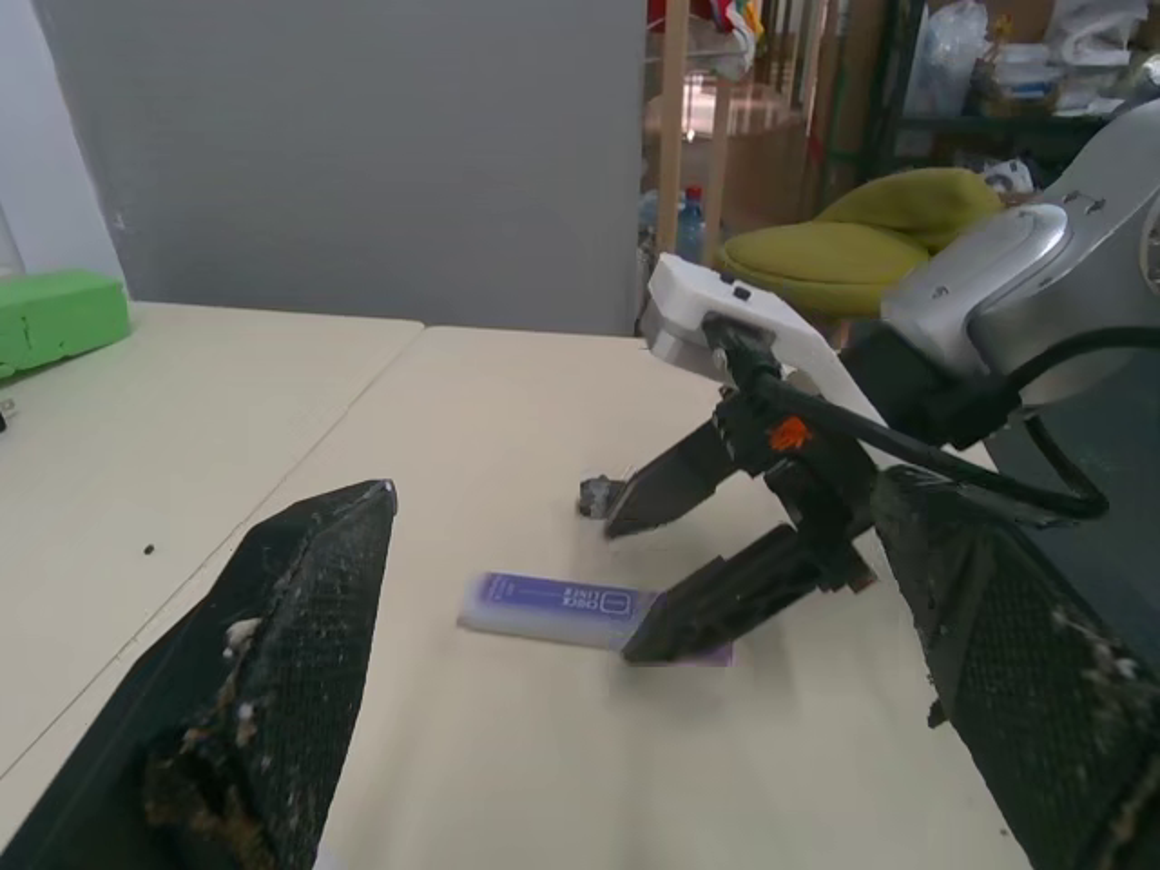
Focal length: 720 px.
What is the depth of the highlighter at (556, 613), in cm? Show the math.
True span ≈ 2.5 cm
Edges: (553, 642), (561, 583)
Span in pixels = √((561 - 553)² + (642 - 583)²) = 60 px
Distance = focal length × true span / span in pixels = 720 × 2.5 / 60 = 30.0 cm
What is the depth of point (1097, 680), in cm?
6.1
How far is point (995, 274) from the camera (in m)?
0.227
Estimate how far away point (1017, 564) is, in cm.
7.2
